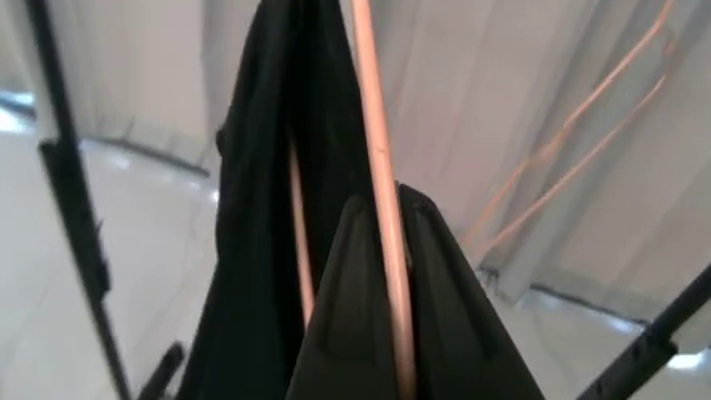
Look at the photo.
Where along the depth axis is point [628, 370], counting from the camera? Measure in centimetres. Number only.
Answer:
54
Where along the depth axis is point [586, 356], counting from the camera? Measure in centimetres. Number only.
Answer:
143
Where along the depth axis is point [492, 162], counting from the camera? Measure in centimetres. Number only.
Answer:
140
